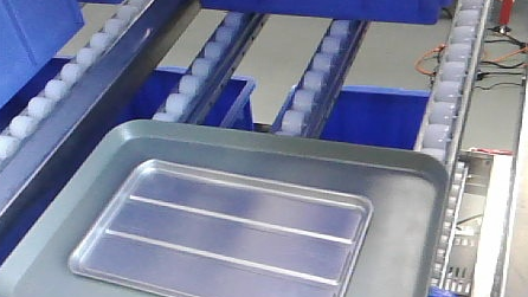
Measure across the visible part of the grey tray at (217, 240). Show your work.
Real size: about 32.4 cm
Edge pixels: (49, 208), (428, 281)
Size in the image = sqrt((428 - 49)^2 + (281 - 208)^2) = 386 px
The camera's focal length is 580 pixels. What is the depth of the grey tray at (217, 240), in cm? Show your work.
Distance = focal length * real size / size in the image = 580 * 32.4 / 386 = 48.7 cm
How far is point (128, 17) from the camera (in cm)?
73.5
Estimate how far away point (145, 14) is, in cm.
72.7
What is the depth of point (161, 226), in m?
0.50
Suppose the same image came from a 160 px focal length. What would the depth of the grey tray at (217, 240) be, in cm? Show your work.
Distance = focal length * real size / size in the image = 160 * 32.4 / 386 = 13.4 cm
